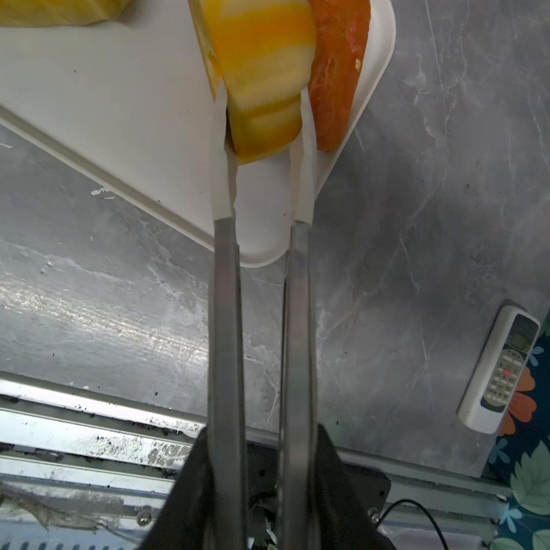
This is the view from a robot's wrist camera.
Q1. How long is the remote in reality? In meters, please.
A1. It's 0.135 m long.

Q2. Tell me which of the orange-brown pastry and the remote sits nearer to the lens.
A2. The orange-brown pastry is the nearer one.

